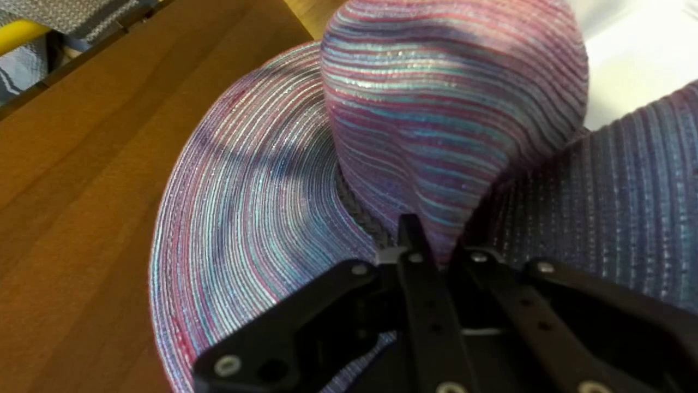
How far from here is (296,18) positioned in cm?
143.5

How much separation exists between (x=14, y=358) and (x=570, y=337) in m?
0.56

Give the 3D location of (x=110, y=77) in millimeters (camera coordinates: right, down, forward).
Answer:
(-413, -207, 689)

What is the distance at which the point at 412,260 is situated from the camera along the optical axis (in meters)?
0.13

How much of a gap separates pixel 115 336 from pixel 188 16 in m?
0.73

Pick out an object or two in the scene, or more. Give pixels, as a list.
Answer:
- hat [452, 109]

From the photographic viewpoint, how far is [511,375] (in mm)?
83

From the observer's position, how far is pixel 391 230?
17.4 cm

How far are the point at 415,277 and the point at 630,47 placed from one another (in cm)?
50.3

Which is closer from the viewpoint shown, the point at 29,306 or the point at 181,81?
the point at 29,306

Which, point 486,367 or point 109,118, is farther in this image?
point 109,118

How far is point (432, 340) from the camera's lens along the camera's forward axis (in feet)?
0.27

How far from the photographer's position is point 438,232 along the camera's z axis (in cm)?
14.2

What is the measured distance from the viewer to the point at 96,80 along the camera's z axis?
0.66 meters

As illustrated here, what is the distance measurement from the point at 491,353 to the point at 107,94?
2.477 feet

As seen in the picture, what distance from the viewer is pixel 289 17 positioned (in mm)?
1389

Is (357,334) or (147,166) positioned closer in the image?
(357,334)

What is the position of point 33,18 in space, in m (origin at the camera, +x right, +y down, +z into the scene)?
(-1.012, -0.571, 1.275)
